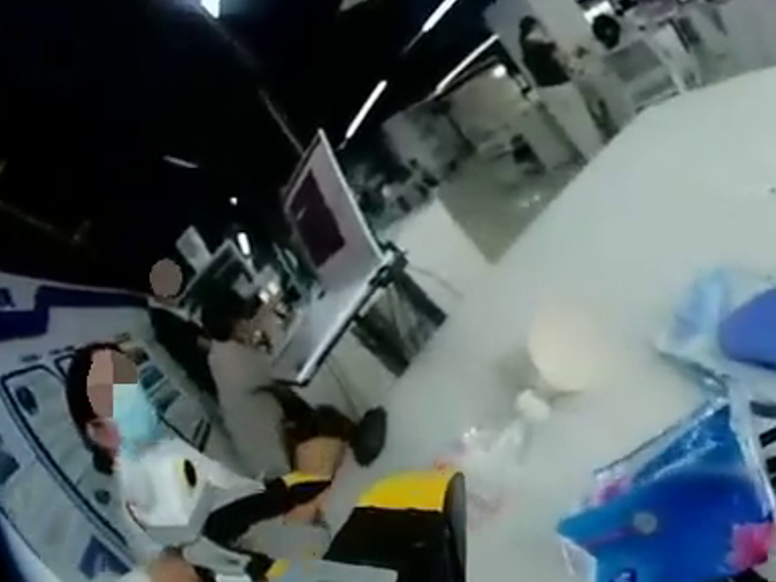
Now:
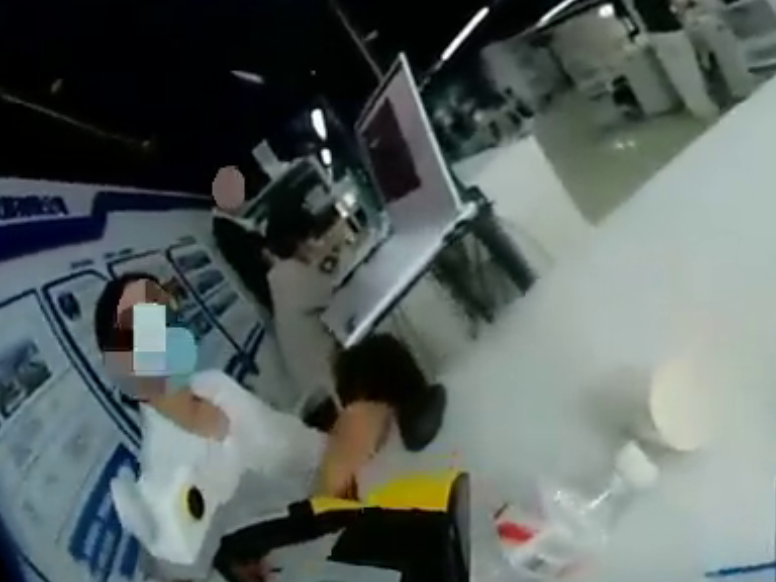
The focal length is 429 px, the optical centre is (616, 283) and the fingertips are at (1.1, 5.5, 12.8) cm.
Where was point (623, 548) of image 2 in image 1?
[534, 474]
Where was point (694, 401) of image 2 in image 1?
[569, 350]
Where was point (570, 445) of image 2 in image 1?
[484, 410]
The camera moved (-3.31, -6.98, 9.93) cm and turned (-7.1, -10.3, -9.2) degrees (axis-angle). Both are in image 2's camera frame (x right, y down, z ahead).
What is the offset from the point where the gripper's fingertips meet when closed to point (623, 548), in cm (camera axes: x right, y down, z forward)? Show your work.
Match in image 1: (534, 474)
Lens distortion: too large to triangulate
Depth by eye ≈ 25.2 cm
Right of the camera ≈ 0.5 cm
Down from the camera ≈ 18.2 cm
Offset = (right, down, depth) − fingertips = (0.5, 18.2, 25.2) − (1.1, 5.5, 12.8) = (-0.6, 12.7, 12.4) cm
Would closing now pinch that exact spot? no
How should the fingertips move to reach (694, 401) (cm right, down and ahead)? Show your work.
Match in image 1: (569, 350)
Lens distortion: small
Corrected for the turn = (569, 350) rotated by (7.1, 10.3, 9.2) degrees = (641, 294)
Shift in y = 294 − 401 = -107 px
Pixels from centre = 294 − 283 = 11 px
Depth = (focal length × move down − pixels from centre × move ahead) / shift = (429 × (-6.98) − 11 × 9.93) / (-107) = (-2994.42 − 109.23) / (-107) = -3103.65 / (-107) = 29.0 cm
Right of the camera ≈ 5.5 cm
Down from the camera ≈ 8.3 cm
Offset = (right, down, depth) − fingertips = (5.5, 8.3, 29.0) − (1.1, 5.5, 12.8) = (4.4, 2.8, 16.2) cm
Would closing now pinch that exact spot? no
